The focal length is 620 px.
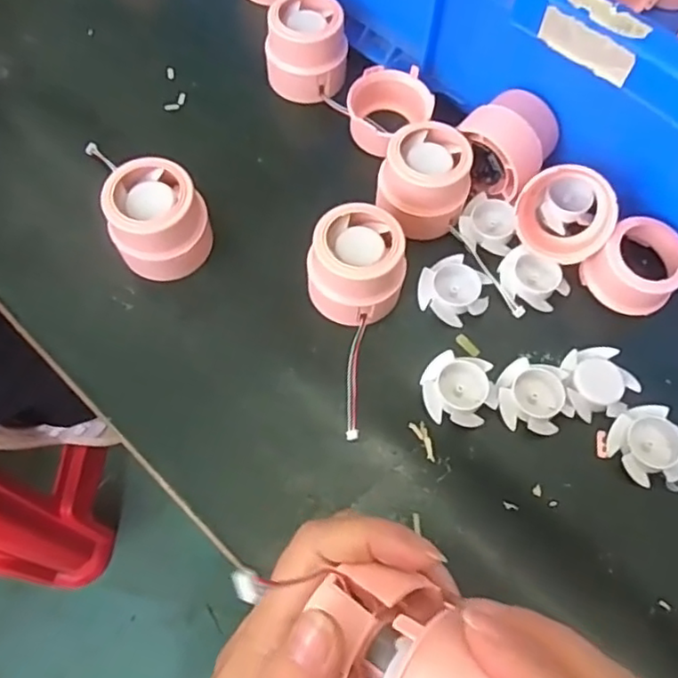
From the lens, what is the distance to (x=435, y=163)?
0.36 m

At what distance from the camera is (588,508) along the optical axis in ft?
1.04

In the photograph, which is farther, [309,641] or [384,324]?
[384,324]

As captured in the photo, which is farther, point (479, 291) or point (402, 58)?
point (402, 58)

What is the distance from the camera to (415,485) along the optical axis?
0.32m

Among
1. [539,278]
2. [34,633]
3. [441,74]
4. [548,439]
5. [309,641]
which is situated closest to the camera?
[309,641]

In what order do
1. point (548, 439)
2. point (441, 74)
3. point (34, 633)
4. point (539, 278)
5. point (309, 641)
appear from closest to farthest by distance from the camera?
point (309, 641), point (548, 439), point (539, 278), point (441, 74), point (34, 633)

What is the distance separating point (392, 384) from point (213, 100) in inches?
9.35

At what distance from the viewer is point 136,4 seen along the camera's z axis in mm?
459

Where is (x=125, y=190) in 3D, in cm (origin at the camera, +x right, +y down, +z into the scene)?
(-11.5, -8.0, 33.7)

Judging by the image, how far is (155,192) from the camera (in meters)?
0.34

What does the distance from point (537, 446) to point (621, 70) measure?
7.51 inches

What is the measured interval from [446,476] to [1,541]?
71.5cm

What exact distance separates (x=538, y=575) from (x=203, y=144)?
324mm

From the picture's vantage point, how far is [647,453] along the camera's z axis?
33.0cm

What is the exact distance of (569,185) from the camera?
1.235ft

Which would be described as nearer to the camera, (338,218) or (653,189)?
(338,218)

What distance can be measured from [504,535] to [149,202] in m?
0.25

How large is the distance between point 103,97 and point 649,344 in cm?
38.3

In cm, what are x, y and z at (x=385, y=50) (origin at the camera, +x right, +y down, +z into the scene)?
(3.2, -19.6, 42.2)

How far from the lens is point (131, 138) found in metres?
0.41

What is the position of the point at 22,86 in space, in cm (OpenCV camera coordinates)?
(-21.4, -17.0, 42.0)

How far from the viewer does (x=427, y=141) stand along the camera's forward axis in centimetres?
36.6
